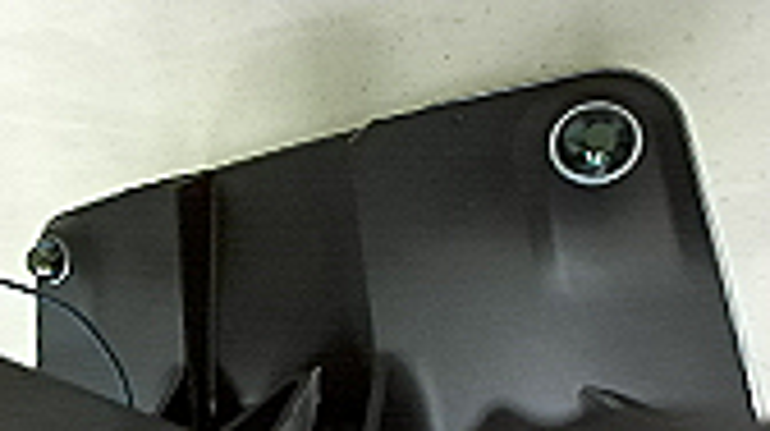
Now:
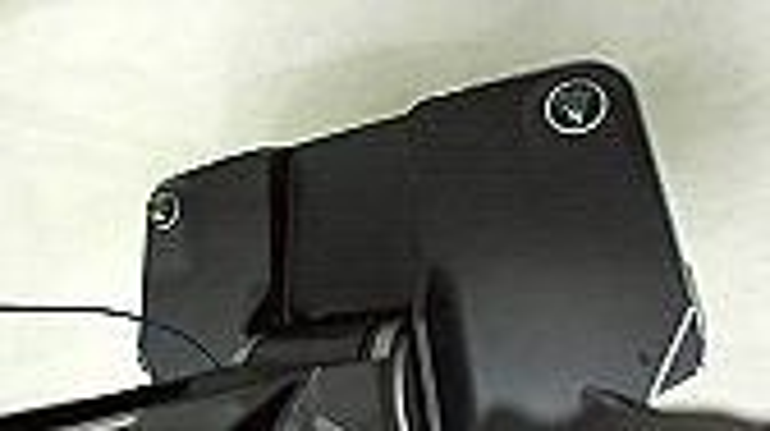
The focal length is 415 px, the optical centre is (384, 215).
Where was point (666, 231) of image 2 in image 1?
[726, 332]
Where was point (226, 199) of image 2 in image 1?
[128, 246]
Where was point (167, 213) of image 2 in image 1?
[56, 264]
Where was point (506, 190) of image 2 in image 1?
[493, 260]
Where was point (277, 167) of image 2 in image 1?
[191, 203]
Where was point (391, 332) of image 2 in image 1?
out of view
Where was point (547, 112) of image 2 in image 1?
[553, 150]
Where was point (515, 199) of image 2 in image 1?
[506, 274]
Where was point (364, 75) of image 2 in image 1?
[316, 56]
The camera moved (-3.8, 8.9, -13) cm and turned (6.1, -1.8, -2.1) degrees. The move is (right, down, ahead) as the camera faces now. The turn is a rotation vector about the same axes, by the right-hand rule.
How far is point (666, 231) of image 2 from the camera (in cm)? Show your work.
In image 1: (726, 332)
Lens distortion: small
With the camera's turn undone = (726, 332) rotated by (-6.1, 1.8, 2.1) degrees = (757, 399)
Shift in y = 399 - 231 = 168 px
Pixels from centre = 399 - 215 = 184 px
Depth = (focal length * move down - pixels from centre * move ahead) / shift = (415 * 8.9 - 184 * (-13)) / 168 = (3693.5 - (-2392)) / 168 = 6085.5 / 168 = 36.2 cm
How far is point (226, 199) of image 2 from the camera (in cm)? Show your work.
In image 1: (128, 246)
Lens distortion: small
With the camera's turn undone = (128, 246) rotated by (-6.1, 1.8, 2.1) degrees = (141, 281)
Shift in x = 141 - 226 = -85 px
Pixels from centre = 141 - 384 = -243 px
Depth = (focal length * move right - pixels from centre * move ahead) / shift = (415 * (-3.8) - (-243) * (-13)) / (-85) = (-1577 - 3159) / (-85) = -4736 / (-85) = 55.7 cm
